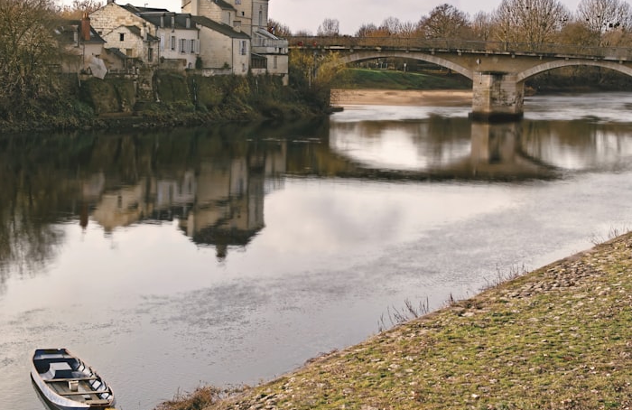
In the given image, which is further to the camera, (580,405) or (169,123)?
(169,123)

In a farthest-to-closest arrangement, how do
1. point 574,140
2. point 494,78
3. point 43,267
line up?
point 494,78, point 574,140, point 43,267

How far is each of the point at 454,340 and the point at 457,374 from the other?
6.52 feet

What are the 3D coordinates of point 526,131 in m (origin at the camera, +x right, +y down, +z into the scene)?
(15.16, -5.29, 64.88)

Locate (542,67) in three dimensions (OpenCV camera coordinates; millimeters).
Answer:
(18813, -11447, 74862)

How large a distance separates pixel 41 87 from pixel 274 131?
15202 mm

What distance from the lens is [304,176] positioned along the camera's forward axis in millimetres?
40779

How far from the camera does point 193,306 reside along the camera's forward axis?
64.9 ft

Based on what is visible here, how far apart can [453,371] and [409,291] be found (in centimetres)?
745

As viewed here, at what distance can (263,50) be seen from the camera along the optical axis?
75.2m

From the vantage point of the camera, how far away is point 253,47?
74975 mm

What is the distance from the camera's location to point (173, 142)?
174 feet

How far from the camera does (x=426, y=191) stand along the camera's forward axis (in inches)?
1451

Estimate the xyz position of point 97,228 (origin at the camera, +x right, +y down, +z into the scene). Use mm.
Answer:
(-6742, 733, 28164)

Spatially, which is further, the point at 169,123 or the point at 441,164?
the point at 169,123

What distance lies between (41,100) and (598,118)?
4436 cm

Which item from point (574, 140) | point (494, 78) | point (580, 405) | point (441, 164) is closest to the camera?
point (580, 405)

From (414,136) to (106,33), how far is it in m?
23.4

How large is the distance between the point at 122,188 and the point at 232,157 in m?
11.1

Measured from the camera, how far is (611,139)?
5815 cm

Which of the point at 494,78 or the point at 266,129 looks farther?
the point at 494,78

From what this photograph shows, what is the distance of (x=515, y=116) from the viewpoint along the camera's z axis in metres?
74.4

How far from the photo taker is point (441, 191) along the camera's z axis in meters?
36.7
